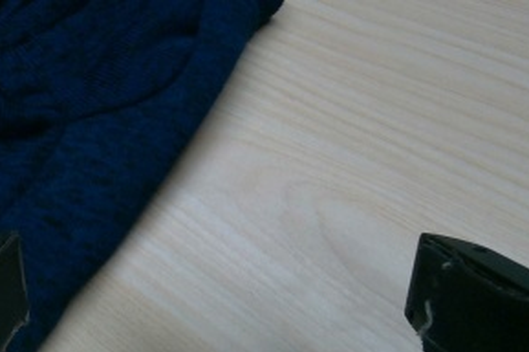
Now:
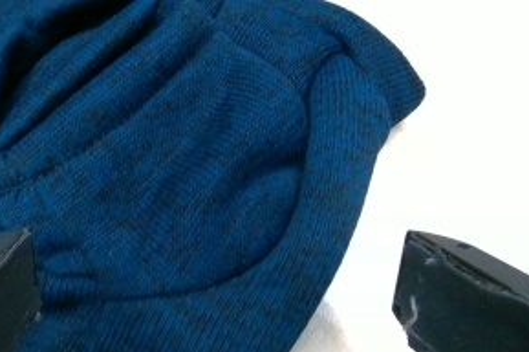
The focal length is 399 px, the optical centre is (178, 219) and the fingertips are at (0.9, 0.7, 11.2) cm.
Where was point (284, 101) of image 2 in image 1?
out of view
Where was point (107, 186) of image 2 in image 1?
[66, 52]
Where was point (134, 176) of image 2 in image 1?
[84, 48]
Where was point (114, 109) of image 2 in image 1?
[68, 2]
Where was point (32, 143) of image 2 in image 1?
[11, 22]
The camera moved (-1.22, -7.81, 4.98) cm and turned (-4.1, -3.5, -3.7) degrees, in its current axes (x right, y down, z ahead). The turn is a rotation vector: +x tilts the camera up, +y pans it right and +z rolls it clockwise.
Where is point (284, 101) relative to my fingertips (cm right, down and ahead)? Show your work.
In image 1: out of view, so can't triangulate
Depth by eye ≈ 12.0 cm
Right of the camera = (x - centre x) * depth / focal length = (284 - 178) * 12.0 / 399 = 3.2 cm
Down from the camera = (y - centre y) * depth / focal length = (101 - 219) * 12.0 / 399 = -3.5 cm
Offset = (right, down, depth) - fingertips = (3.2, -3.5, 12.0) - (0.9, 0.7, 11.2) = (2.3, -4.2, 0.8) cm
Between the fingers? no
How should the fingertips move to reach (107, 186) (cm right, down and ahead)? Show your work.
In image 1: (66, 52)
Lens distortion: small
Without the rotation = (66, 52) rotated by (4.1, 3.5, 3.7) degrees = (101, 14)
Parallax in y = 14 - 186 = -172 px
Pixels from centre = 14 - 219 = -205 px
Depth = (focal length * move down - pixels from centre * move ahead) / parallax = (399 * (-7.81) - (-205) * 4.98) / (-172) = (-3116.19 - (-1020.9)) / (-172) = -2095.29 / (-172) = 12.2 cm
Right of the camera = (x - centre x) * depth / focal length = (107 - 178) * 12.2 / 399 = -2.2 cm
Down from the camera = (y - centre y) * depth / focal length = (186 - 219) * 12.2 / 399 = -1.0 cm
Offset = (right, down, depth) - fingertips = (-2.2, -1.0, 12.2) - (0.9, 0.7, 11.2) = (-3.1, -1.7, 1.0) cm
Between the fingers? maybe
